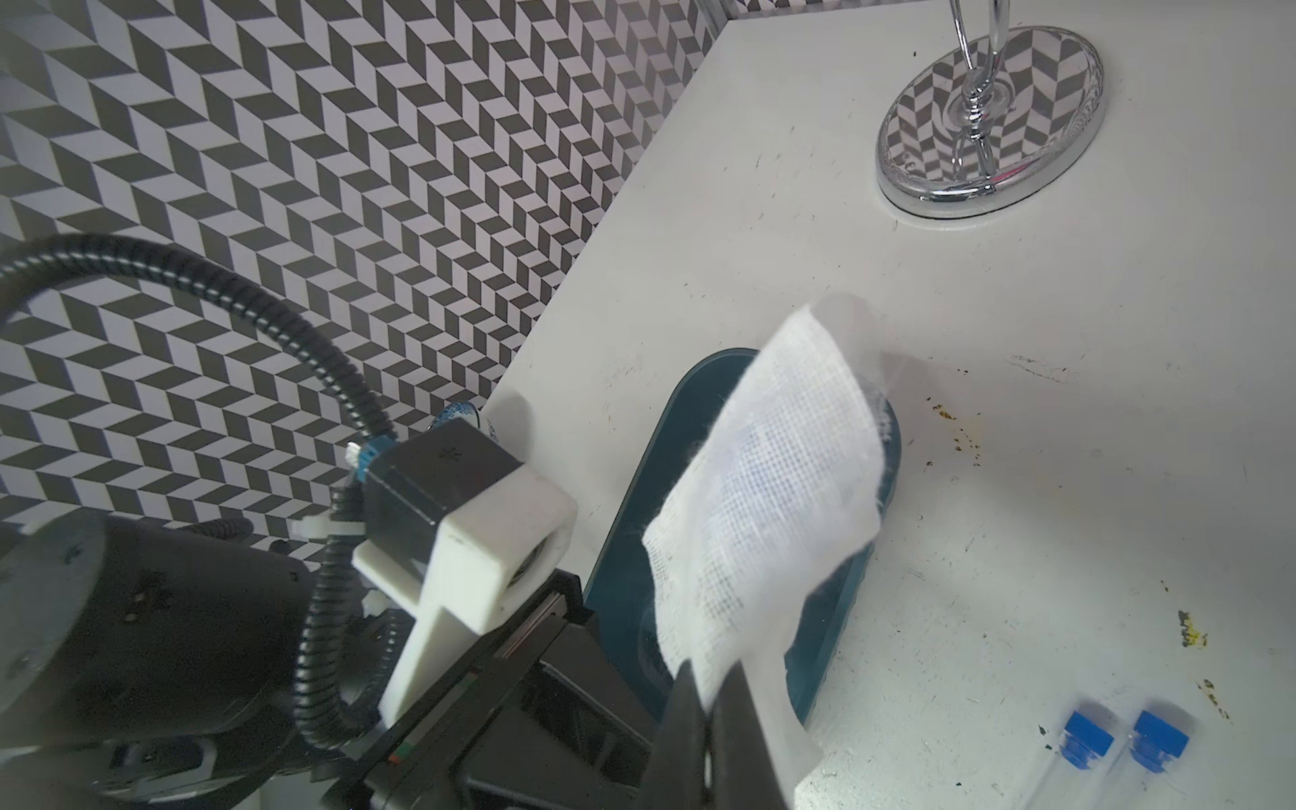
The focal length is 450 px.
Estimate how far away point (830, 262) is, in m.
0.383
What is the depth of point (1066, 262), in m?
0.289
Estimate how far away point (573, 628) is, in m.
0.173
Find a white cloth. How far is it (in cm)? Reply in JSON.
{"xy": [771, 501], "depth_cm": 8.1}
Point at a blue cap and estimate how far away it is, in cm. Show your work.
Location: (1158, 744)
Endpoints: (1141, 765), (1168, 723)
Size in the image = sqrt((1168 - 1141)**2 + (765 - 723)**2) = 50 px
True size ~ 2.1 cm
Depth = focal length * true size / size in the image = 450 * 2.1 / 50 = 18.9 cm
